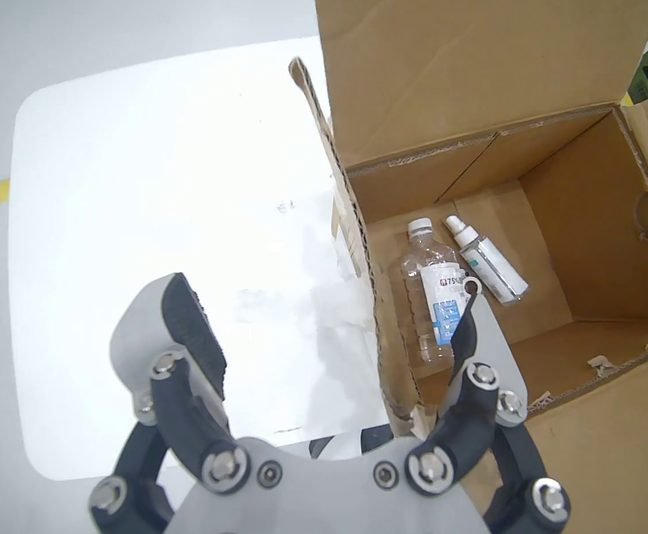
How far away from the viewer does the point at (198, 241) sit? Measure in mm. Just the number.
383
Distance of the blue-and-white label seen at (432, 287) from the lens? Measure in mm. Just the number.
313
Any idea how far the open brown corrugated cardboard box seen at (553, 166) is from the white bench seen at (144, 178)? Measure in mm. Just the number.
561
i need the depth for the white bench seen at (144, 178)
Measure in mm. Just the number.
398
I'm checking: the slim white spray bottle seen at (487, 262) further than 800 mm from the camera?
No.
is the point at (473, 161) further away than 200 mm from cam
Yes.
